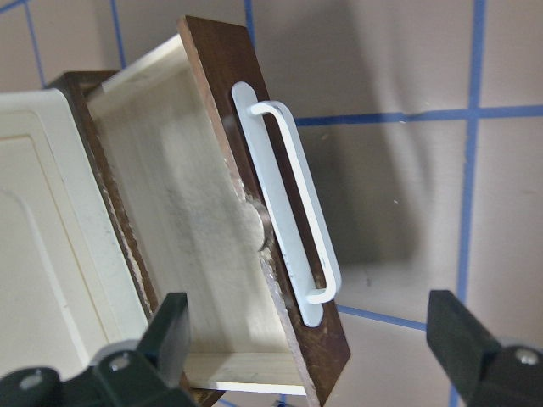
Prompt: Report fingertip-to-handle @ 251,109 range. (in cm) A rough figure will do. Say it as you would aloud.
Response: Eighteen centimetres.

